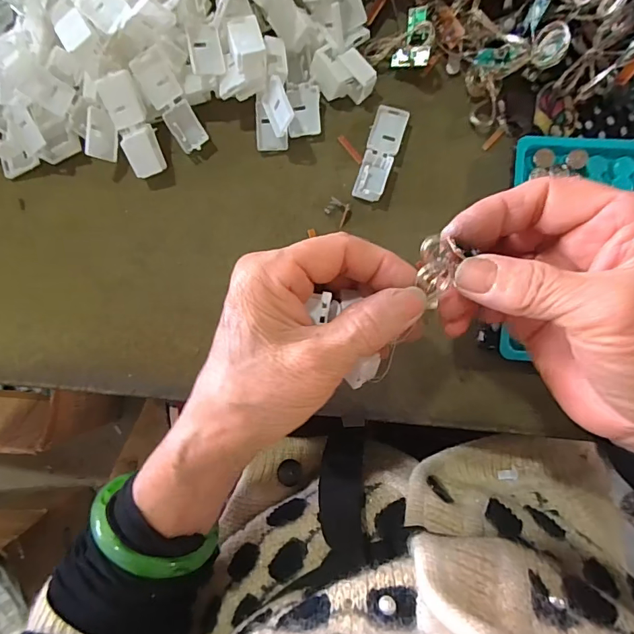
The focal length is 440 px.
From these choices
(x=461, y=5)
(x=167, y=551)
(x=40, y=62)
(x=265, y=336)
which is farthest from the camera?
(x=461, y=5)

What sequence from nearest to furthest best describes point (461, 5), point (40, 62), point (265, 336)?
point (265, 336) → point (40, 62) → point (461, 5)

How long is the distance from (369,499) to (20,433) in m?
0.641

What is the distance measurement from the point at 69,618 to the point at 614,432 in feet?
0.950

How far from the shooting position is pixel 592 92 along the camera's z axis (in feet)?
0.976

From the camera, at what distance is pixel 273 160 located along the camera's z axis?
11.49 inches

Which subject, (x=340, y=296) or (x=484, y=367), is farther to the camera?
(x=484, y=367)

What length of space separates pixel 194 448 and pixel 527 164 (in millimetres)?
249

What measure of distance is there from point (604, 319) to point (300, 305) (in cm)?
11.0

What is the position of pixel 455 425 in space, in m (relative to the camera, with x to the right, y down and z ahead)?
(0.085, 0.069, 0.282)

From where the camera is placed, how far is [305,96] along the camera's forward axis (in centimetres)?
28.9

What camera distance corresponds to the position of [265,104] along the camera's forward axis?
27.7 cm

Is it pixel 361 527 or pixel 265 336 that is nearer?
pixel 265 336

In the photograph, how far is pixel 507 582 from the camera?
19.5 centimetres

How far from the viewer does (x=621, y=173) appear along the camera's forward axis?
0.962ft

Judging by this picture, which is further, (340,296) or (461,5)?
(461,5)

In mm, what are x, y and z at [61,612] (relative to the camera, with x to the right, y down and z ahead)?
(-145, 168, 215)

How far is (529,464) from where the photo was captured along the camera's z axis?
350 mm

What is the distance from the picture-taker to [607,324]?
17.0 cm

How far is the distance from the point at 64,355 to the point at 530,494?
35.9cm

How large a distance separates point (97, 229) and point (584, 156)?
0.300m

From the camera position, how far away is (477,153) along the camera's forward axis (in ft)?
0.982

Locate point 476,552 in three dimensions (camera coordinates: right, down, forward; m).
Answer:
(0.074, 0.112, 0.205)
